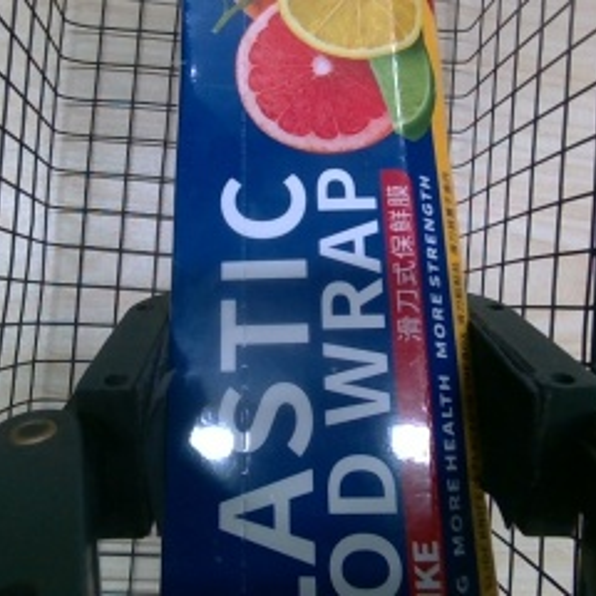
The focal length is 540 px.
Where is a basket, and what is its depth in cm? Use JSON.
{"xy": [45, 237], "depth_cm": 18.6}
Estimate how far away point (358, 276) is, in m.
0.076
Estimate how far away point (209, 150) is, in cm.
8.2
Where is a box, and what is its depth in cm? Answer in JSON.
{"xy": [324, 502], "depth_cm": 6.9}
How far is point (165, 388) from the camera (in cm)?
7.5
